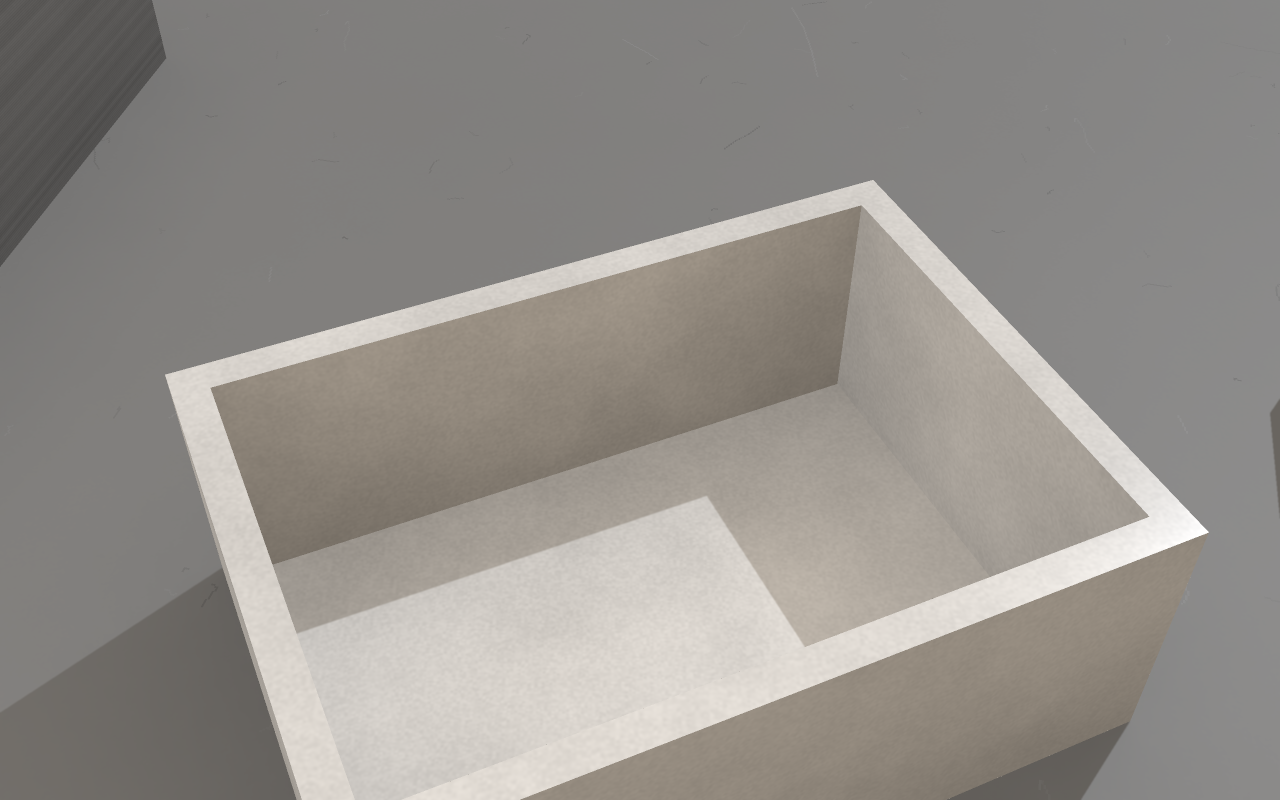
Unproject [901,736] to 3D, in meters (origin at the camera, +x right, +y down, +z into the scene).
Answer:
(0.036, 0.046, 0.202)

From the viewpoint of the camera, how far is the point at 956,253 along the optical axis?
0.316 metres

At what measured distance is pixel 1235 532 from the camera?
10.24 inches

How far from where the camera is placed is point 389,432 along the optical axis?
24.1 cm

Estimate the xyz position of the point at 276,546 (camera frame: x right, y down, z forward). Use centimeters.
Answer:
(-6.1, 2.4, 24.7)

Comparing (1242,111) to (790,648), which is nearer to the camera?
(790,648)

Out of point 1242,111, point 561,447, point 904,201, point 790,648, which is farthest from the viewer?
point 1242,111

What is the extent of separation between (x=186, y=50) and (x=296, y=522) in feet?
0.581

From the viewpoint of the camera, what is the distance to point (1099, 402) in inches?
11.16

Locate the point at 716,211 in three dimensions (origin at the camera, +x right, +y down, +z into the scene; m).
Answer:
(0.017, -0.042, 0.326)

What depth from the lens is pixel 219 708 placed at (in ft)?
0.763

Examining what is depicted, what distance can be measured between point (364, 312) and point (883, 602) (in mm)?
123

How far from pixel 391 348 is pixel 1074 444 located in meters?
0.104

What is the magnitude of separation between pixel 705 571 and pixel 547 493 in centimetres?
3.3

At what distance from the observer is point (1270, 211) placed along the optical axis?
327mm

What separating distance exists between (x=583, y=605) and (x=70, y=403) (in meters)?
0.111

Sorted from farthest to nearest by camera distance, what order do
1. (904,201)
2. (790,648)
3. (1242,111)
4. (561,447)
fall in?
(1242,111), (904,201), (561,447), (790,648)

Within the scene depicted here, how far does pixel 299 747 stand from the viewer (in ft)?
0.576

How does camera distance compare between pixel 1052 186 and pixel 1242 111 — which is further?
pixel 1242 111

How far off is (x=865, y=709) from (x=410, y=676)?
0.255 ft

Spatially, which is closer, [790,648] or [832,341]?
[790,648]

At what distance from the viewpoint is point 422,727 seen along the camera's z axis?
0.744 ft

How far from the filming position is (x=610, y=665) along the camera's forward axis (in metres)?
0.235
